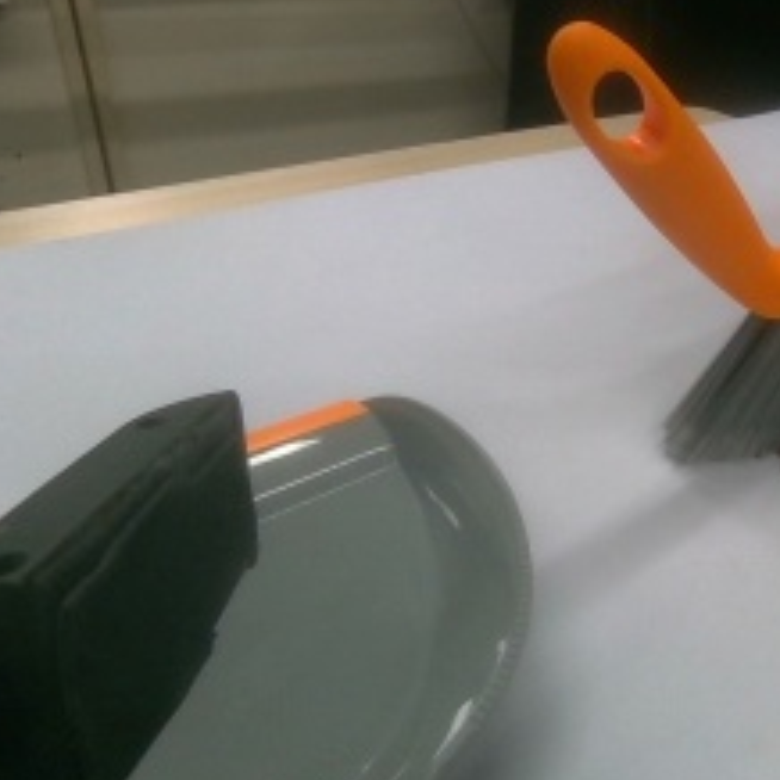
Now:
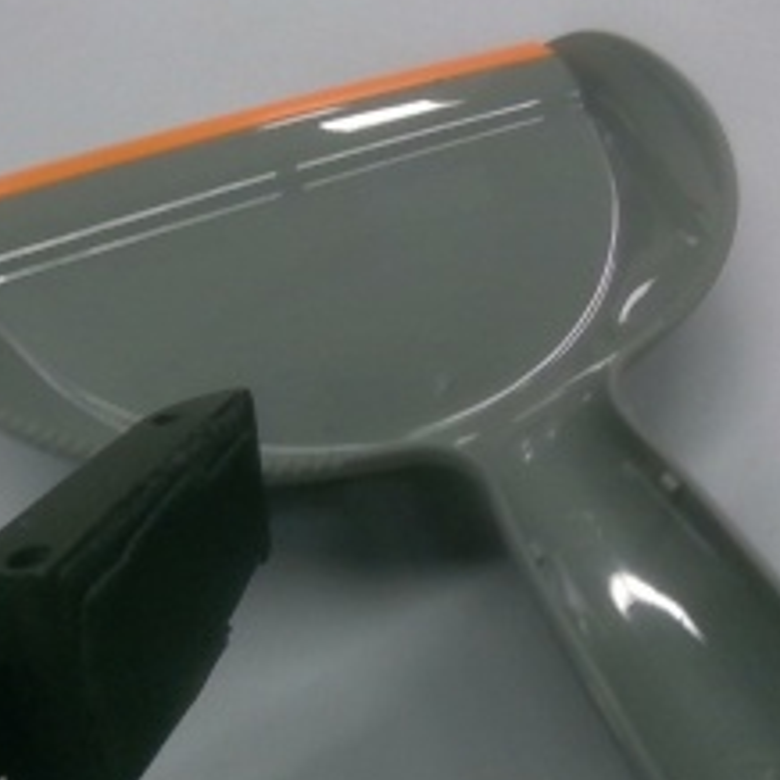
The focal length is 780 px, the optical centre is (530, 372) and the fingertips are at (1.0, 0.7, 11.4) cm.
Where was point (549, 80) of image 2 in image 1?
[371, 434]
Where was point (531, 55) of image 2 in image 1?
[354, 412]
